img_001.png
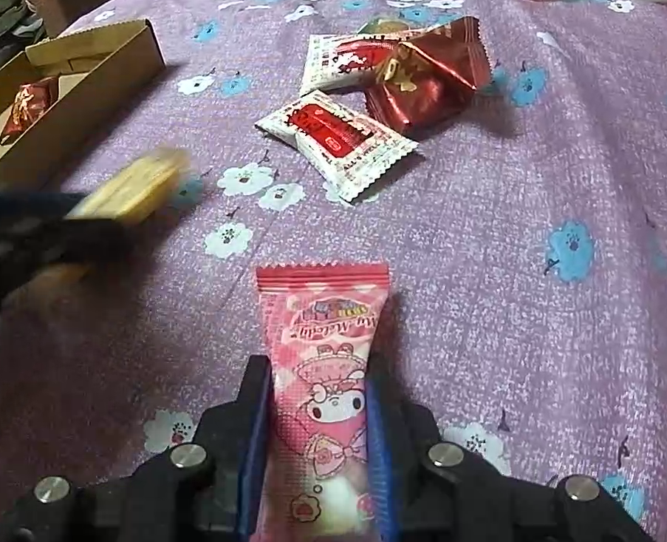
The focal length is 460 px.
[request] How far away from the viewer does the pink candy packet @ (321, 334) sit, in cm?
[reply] 12.5 cm
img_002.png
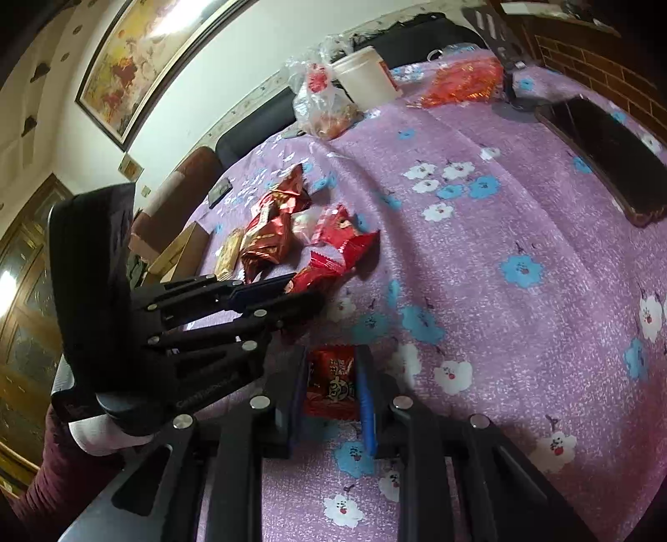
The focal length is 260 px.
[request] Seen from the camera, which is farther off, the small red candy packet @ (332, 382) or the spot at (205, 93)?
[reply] The spot at (205, 93)
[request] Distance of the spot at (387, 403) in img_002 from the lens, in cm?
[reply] 7.7 cm
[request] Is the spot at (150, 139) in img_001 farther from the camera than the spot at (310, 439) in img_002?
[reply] Yes
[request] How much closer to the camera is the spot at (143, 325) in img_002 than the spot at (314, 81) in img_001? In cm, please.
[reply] 11.0 cm
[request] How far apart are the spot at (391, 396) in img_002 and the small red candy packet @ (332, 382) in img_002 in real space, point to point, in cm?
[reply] 3.5 cm
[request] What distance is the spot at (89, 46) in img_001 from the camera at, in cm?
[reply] 30.7 cm
